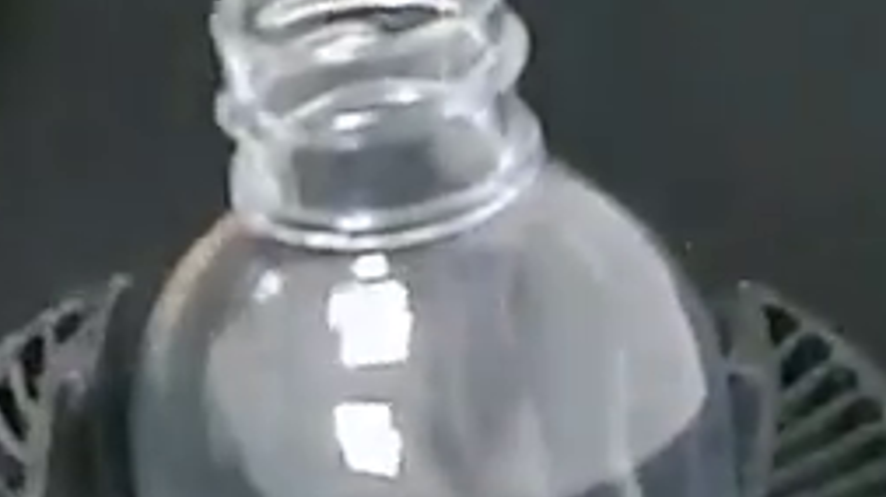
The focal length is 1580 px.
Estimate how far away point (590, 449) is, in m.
0.11
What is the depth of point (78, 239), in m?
0.28
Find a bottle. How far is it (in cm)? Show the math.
Position in the image: (432, 421)
Edges: (134, 451), (730, 451)
Apparent size = 730 - 134 = 596 px
Real size: about 4.4 cm
Depth = focal length * real size / apparent size = 1580 * 4.4 / 596 = 11.7 cm
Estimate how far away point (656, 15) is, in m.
0.32
